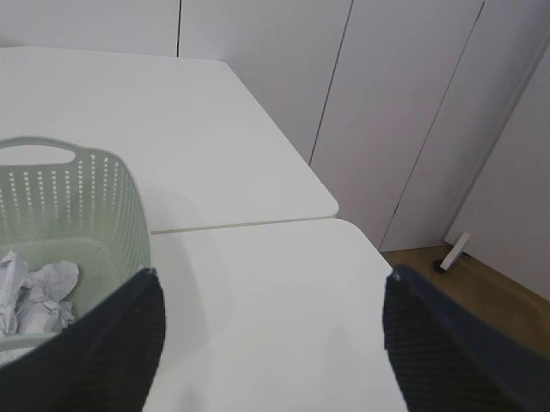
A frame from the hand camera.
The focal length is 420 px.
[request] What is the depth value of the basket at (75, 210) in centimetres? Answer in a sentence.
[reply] The depth of the basket is 40.0 centimeters.
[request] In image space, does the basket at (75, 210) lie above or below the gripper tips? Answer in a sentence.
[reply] In the frame, the basket at (75, 210) is above the gripper tips.
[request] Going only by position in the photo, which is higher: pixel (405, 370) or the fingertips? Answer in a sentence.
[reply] The fingertips are higher in the photo.
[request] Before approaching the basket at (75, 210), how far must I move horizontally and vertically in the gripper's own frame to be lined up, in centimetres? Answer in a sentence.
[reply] In gripper coordinates, pointing the fingers straight at the basket at (75, 210) calls for a shift of 18.2 centimeters left and 11.1 centimeters down.
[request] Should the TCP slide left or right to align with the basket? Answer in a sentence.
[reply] For alignment with the basket, the direction of travel is left.
